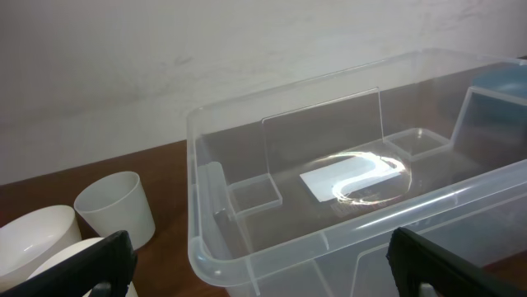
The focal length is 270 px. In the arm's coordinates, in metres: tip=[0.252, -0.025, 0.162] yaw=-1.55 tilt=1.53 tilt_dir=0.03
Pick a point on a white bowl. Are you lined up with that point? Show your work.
White bowl: at (43, 232)
Going straight down, the gripper lands: below the picture
Error right in the picture ≈ -0.343 m
Error up in the picture ≈ 0.200 m
Picture right, in the arm's axes = (cos(yaw), sin(yaw)) = (cos(-1.55), sin(-1.55)) = (0.021, -1.000)
Picture up, in the arm's axes = (-sin(yaw), cos(yaw)) = (1.000, 0.021)
Move = error right × picture right + error up × picture up = -0.343 × (0.021, -1.000) + 0.200 × (1.000, 0.021) = (0.193, 0.347) m
New position = tip + move = (0.252, -0.025) + (0.193, 0.347) = (0.445, 0.322) m
Distance to move = √(0.193² + 0.347²) = 0.397 m
Lined up (within 0.02 m)? 0.397 ≥ 0.02, so no
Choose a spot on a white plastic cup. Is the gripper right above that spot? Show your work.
White plastic cup: at (107, 210)
Going straight down, the gripper lands: below the picture
Error right in the picture ≈ -0.192 m
Error up in the picture ≈ 0.155 m
Picture right, in the arm's axes = (cos(yaw), sin(yaw)) = (cos(-1.55), sin(-1.55)) = (0.021, -1.000)
Picture up, in the arm's axes = (-sin(yaw), cos(yaw)) = (1.000, 0.021)
Move = error right × picture right + error up × picture up = -0.192 × (0.021, -1.000) + 0.155 × (1.000, 0.021) = (0.151, 0.195) m
New position = tip + move = (0.252, -0.025) + (0.151, 0.195) = (0.403, 0.170) m
Distance to move = √(0.151² + 0.195²) = 0.247 m
Lined up (within 0.02 m)? 0.247 ≥ 0.02, so no
